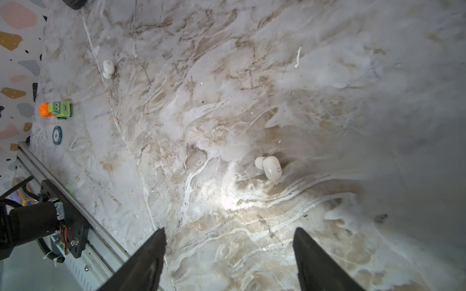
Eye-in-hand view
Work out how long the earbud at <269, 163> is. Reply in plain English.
Judging from the image, the earbud at <269, 163> is about 2.5 cm long.
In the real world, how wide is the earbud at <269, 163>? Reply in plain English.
Measured across, the earbud at <269, 163> comes to 1.6 cm.
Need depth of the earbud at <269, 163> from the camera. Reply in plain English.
Seen from the camera, the earbud at <269, 163> lies at a depth of 15.3 cm.
